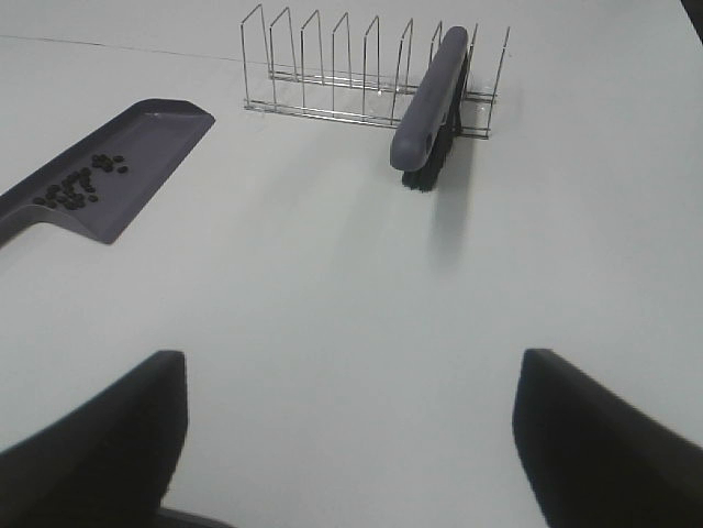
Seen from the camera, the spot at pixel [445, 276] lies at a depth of 0.478 m.
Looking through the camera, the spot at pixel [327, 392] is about 0.397 m away.
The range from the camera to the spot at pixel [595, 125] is 0.648 m.
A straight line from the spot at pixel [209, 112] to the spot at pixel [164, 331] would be 0.324 m long.
